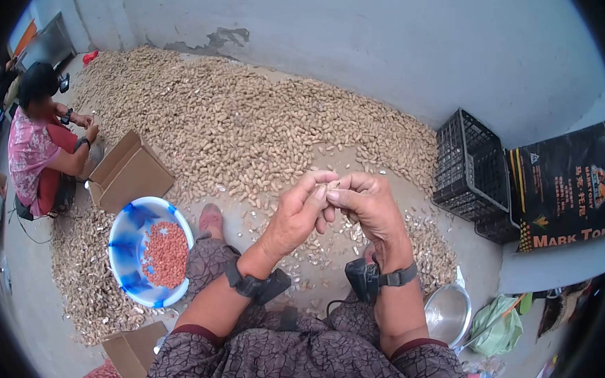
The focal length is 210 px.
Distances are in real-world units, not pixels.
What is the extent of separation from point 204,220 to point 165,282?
0.286 m

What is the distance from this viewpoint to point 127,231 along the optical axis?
55.2 centimetres

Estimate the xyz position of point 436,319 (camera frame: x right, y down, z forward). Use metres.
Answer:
(0.532, 0.526, 0.606)

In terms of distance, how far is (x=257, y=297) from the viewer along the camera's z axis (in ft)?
0.976

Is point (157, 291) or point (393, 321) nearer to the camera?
point (393, 321)

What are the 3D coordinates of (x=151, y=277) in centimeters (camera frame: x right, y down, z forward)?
(-54.9, 32.5, 58.3)

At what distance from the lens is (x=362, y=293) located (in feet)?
0.897

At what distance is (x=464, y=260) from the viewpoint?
733mm

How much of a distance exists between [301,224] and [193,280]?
7.93 inches

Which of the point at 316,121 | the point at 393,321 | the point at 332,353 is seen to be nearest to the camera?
the point at 332,353

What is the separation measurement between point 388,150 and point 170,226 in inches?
36.95

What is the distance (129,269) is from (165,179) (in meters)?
0.369

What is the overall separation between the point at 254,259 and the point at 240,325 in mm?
163

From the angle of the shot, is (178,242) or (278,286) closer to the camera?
(278,286)

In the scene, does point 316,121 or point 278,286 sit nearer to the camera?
point 278,286

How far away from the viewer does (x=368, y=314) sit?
334 mm

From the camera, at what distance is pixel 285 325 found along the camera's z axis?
1.118ft

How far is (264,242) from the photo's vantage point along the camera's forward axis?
0.263 meters

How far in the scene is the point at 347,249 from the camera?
74.4cm

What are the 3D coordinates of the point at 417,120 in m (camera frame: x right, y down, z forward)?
(0.593, -0.348, 0.945)

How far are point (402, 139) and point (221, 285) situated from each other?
3.125 feet

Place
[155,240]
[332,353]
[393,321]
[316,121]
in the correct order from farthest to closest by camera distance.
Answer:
[316,121] > [155,240] > [393,321] > [332,353]

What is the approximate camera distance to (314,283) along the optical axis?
68.1 centimetres
